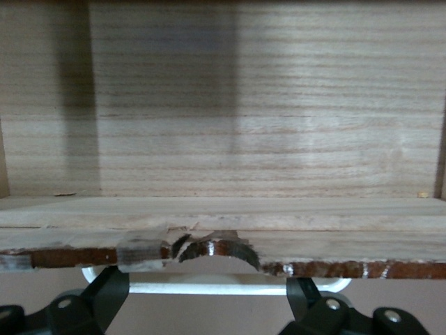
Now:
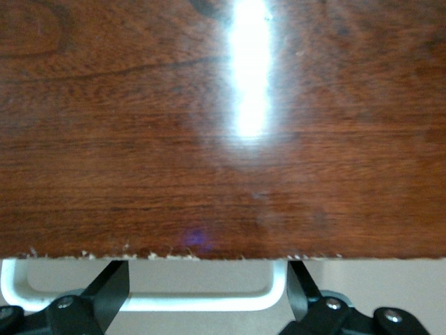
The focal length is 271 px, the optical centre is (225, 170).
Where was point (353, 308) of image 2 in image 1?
on the gripper
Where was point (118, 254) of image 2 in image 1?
moved
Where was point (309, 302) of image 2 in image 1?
on the gripper
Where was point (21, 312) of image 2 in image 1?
on the gripper
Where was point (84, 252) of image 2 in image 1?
moved
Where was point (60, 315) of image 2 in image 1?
on the gripper
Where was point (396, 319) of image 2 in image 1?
on the gripper
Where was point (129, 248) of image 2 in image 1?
moved
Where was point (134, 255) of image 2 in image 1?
moved
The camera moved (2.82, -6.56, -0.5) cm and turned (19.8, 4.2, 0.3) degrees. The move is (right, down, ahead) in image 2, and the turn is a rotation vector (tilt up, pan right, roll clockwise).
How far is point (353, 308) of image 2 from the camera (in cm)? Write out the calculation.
Same point in image 1: it moves with the camera, so can't triangulate
Estimated depth ≈ 10.4 cm
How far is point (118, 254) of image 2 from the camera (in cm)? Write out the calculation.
Same point in image 1: it moved, so can't triangulate
Estimated depth ≈ 10.9 cm
